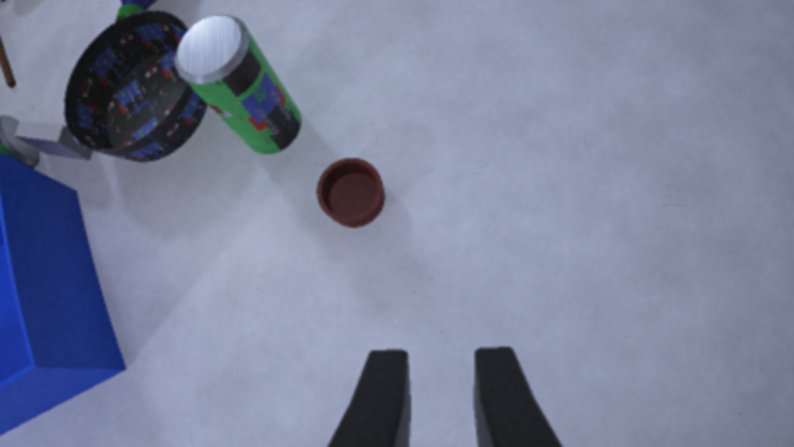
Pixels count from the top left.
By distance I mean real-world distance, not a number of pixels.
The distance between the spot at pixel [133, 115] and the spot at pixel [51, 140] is 0.084 m.
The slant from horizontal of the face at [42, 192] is 90°.
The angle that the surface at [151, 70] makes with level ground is 0°.
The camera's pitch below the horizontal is 74°.
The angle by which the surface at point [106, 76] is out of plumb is 12°.
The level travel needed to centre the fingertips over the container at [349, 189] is 0.150 m.
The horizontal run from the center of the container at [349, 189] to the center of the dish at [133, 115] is 0.222 m.
